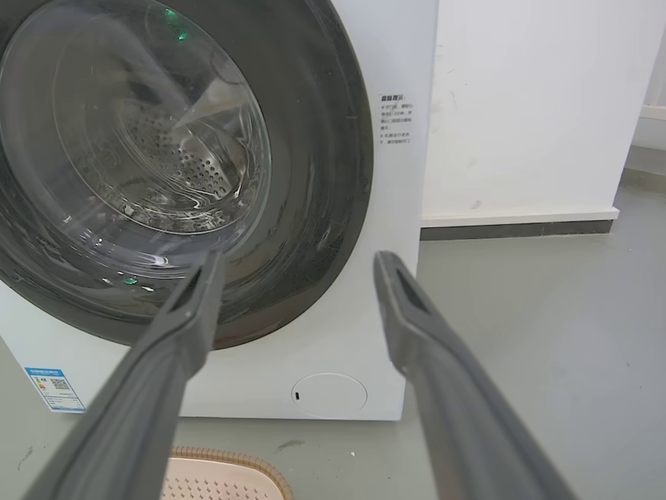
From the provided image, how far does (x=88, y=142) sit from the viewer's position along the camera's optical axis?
1.370ft

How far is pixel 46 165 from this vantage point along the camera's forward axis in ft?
1.329

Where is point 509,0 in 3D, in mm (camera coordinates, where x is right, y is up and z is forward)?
(336, 475, 733)

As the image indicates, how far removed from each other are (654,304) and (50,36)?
1135 millimetres

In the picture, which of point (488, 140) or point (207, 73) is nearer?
point (207, 73)

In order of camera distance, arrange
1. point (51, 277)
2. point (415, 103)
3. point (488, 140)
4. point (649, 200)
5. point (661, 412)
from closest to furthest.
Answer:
point (415, 103)
point (51, 277)
point (661, 412)
point (488, 140)
point (649, 200)

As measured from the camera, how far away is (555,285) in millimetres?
924

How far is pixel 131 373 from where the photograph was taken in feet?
0.236

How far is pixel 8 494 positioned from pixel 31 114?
0.594 metres

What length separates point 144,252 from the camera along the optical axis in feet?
1.558

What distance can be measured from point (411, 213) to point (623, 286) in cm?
77.6

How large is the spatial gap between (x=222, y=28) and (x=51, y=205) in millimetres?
310

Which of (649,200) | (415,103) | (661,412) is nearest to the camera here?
(415,103)

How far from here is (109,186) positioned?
45.2cm

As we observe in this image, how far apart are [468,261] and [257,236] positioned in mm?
757

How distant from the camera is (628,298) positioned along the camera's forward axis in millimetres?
872

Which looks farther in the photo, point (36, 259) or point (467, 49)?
point (467, 49)

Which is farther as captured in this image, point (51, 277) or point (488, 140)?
point (488, 140)

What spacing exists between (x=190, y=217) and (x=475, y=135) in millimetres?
673

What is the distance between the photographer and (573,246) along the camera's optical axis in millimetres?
1064

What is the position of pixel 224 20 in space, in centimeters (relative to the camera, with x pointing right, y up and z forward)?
(-8.9, 19.0, 29.8)

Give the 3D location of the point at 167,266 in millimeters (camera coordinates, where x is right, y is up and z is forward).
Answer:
(-215, -21, 470)

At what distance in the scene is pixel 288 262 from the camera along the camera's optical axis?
1.327ft
